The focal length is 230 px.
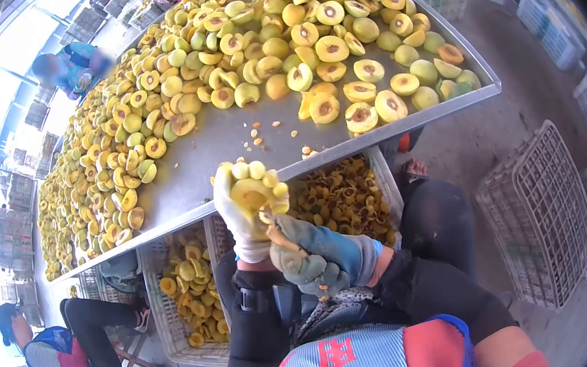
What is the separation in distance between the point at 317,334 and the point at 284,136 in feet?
1.193

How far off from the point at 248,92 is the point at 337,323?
1.559 ft

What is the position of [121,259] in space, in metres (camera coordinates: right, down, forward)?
(-0.637, 0.277, 0.647)

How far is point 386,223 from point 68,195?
1.323 m

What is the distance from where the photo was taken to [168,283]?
2.156 feet

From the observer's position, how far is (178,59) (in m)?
0.514

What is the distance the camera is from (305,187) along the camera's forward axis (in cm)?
66.5

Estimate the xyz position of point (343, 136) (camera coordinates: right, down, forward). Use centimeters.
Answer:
(9.2, -8.7, 41.4)

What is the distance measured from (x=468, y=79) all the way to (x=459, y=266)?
0.344m

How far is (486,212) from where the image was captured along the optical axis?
58.2 centimetres

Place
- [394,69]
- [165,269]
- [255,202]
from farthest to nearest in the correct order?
1. [165,269]
2. [394,69]
3. [255,202]

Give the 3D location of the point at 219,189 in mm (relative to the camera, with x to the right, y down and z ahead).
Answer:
(-100, 7, 303)

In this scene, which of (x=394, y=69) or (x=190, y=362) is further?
(x=190, y=362)

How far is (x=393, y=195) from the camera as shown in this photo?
19.29 inches

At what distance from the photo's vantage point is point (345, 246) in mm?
260

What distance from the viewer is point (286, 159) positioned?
0.432 m

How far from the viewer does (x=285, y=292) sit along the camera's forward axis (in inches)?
11.14

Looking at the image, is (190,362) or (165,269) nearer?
(190,362)

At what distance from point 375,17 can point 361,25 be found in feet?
0.389

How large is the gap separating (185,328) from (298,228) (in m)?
0.773

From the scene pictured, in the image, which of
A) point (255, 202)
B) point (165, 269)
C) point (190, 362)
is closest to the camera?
point (255, 202)

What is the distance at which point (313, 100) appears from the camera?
1.311 ft

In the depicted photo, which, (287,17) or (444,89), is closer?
(444,89)
